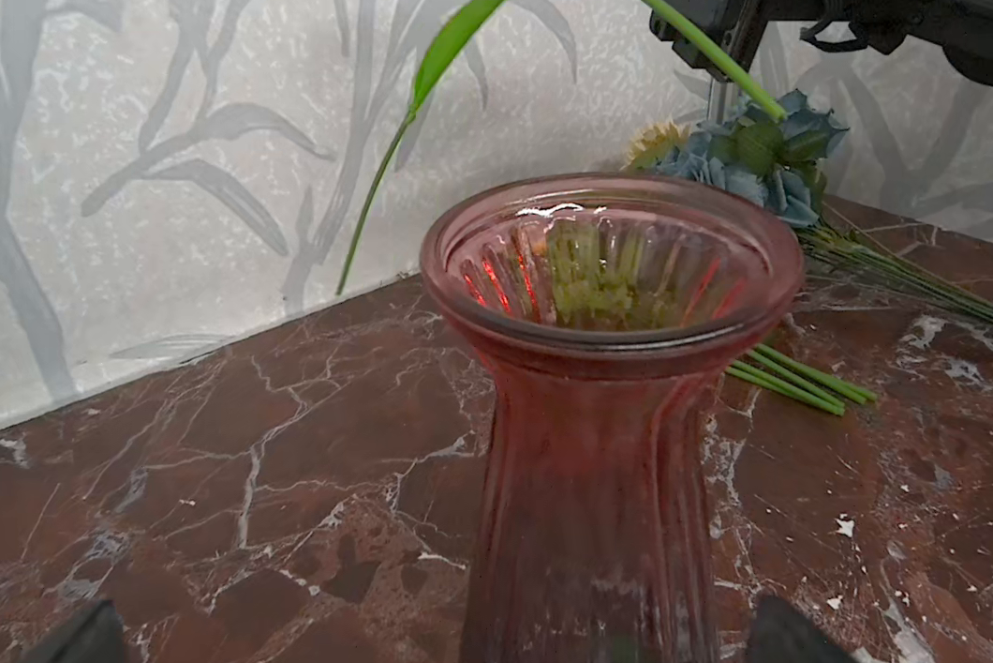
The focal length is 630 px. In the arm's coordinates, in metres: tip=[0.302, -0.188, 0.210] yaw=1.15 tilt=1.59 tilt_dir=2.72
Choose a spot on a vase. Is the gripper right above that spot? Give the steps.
Vase: pixel (603, 286)
Going straight down, the gripper lands: below the image
Offset right in the image ≈ 0.055 m
Offset up in the image ≈ 0.124 m
Image right, in the arm's axes = (cos(yaw), sin(yaw)) = (cos(1.15), sin(1.15)) = (0.408, 0.913)
Image up, in the arm's axes = (-sin(yaw), cos(yaw)) = (-0.913, 0.408)
Move = offset right × image right + offset up × image up = 0.055 × (0.408, 0.913) + 0.124 × (-0.913, 0.408) = (-0.091, 0.101) m
Target = tip + move = (0.302, -0.188) + (-0.091, 0.101) = (0.211, -0.087) m
Distance to move = √((-0.091)² + 0.101²) = 0.136 m
Lined up (within 0.02 m)? 0.136 ≥ 0.02, so no
